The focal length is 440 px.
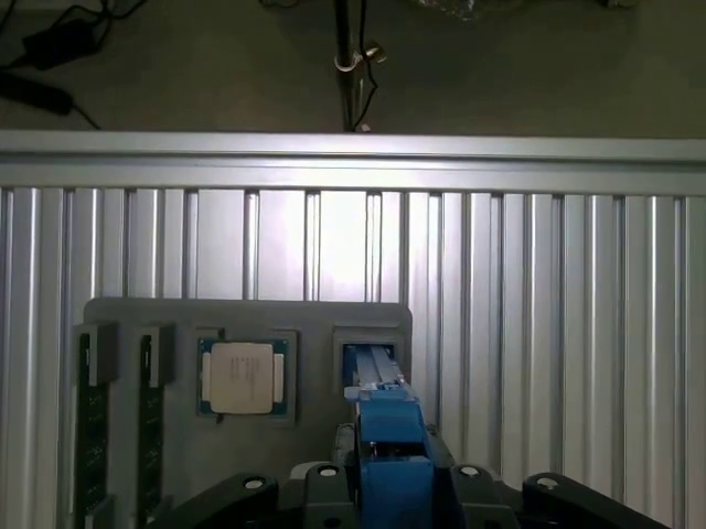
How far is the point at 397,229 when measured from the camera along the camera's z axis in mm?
279

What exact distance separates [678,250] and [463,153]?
15.5cm

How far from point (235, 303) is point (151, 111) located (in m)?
1.03

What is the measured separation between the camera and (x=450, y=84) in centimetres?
109.4

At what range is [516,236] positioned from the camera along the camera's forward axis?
280 millimetres

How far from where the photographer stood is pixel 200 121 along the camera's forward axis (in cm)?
110.1

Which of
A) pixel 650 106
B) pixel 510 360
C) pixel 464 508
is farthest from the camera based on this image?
pixel 650 106

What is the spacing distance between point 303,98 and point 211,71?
0.819 ft

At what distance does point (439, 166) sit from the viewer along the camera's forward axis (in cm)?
28.1

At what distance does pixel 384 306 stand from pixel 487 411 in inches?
3.71

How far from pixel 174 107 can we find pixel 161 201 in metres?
0.96

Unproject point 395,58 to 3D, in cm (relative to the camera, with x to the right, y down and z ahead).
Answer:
(11.0, -53.5, 109.5)

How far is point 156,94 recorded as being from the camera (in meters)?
1.10

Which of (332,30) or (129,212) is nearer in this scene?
(129,212)

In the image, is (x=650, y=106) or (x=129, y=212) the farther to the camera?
(x=650, y=106)

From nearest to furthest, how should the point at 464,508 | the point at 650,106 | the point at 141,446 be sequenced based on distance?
the point at 464,508 → the point at 141,446 → the point at 650,106

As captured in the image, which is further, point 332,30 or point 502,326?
point 332,30

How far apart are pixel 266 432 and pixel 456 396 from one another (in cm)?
12.1

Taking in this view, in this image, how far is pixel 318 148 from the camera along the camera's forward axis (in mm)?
279

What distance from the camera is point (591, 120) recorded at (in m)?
1.10

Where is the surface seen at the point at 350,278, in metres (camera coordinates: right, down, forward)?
(-0.001, 0.006, 0.278)

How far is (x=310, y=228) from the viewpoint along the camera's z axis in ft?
0.92

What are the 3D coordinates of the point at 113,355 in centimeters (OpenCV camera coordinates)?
(-14.5, 5.2, 26.2)
